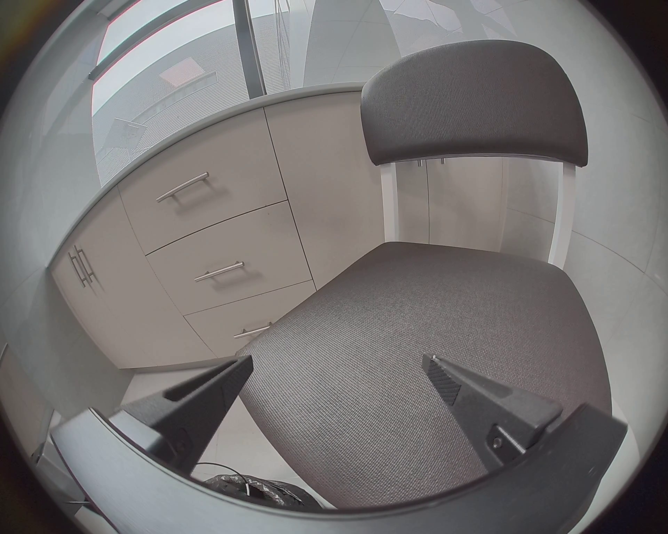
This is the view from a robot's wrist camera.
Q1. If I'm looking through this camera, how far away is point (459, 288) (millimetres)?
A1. Its depth is about 189 millimetres.

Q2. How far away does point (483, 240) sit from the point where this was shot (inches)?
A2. I'd say 22.4 inches.

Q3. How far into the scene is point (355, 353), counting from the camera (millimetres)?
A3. I'd estimate 147 millimetres.

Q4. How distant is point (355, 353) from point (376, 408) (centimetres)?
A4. Looks like 5.1 centimetres.

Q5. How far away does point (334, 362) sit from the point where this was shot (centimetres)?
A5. It's 14.3 centimetres away.

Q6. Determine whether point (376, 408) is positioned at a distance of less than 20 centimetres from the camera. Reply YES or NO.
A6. YES

